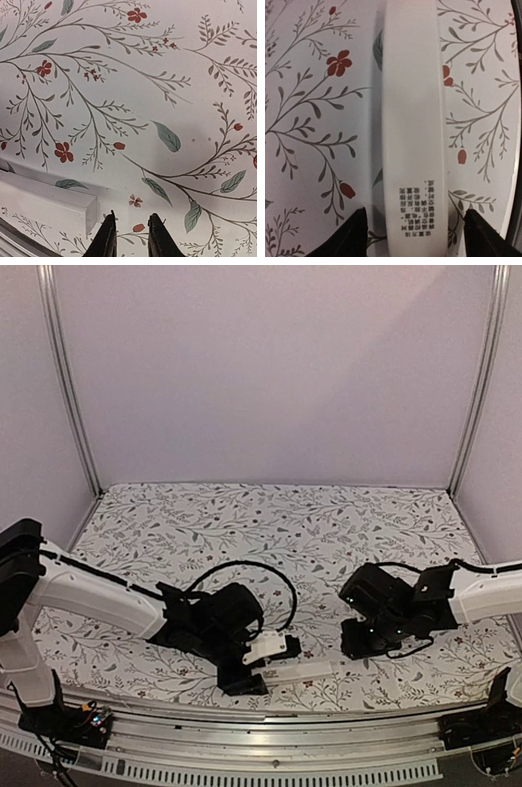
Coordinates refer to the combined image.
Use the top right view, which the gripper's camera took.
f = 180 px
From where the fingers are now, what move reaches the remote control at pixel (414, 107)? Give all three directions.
0.0 inches to the left, 2.4 inches up, 0.5 inches forward
